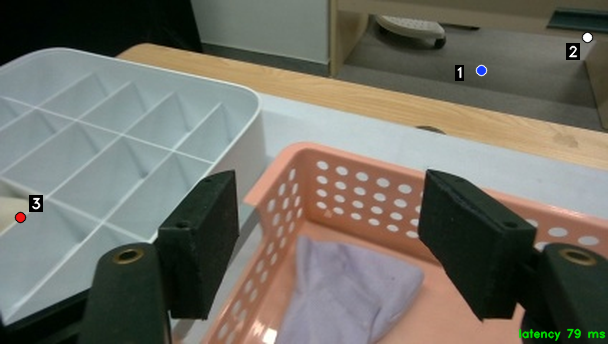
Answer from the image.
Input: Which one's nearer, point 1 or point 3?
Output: point 3
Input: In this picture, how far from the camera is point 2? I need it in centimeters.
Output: 103.0
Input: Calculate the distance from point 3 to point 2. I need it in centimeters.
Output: 148.2
